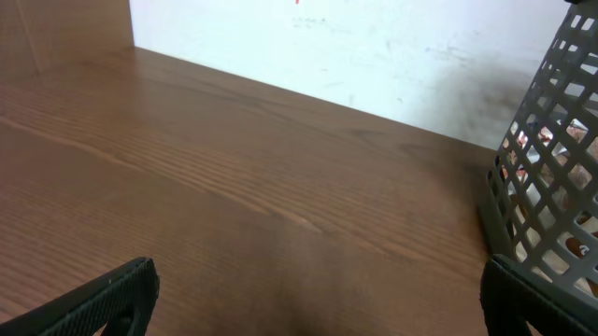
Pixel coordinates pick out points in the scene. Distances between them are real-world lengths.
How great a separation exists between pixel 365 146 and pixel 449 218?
0.172 meters

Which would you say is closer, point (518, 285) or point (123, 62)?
point (518, 285)

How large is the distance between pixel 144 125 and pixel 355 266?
13.47 inches

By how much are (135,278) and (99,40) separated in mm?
667

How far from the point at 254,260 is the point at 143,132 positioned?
0.256 m

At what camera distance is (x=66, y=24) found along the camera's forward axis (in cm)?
51.3

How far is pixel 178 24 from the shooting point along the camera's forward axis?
24.29 inches

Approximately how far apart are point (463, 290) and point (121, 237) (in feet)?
1.090

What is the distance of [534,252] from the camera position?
0.264m

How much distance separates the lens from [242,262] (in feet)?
0.915

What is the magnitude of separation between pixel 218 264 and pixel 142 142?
219 mm

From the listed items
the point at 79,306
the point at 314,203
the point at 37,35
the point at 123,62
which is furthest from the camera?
the point at 123,62

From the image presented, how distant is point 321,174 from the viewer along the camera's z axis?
0.411 metres

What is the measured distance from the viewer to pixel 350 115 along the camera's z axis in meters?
0.578

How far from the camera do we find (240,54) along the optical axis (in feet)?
2.017

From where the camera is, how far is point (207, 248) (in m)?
0.284

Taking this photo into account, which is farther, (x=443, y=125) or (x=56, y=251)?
(x=443, y=125)

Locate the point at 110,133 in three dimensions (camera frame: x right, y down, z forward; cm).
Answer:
(-25.1, -4.5, 39.7)

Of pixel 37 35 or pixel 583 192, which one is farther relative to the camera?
pixel 37 35

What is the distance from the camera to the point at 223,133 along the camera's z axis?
1.467 ft

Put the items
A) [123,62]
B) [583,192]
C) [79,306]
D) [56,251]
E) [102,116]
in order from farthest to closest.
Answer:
[123,62] → [102,116] → [56,251] → [583,192] → [79,306]

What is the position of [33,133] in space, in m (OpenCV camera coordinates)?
(-0.330, -0.043, 0.370)

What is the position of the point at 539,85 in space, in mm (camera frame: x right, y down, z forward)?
(257, -89, 323)
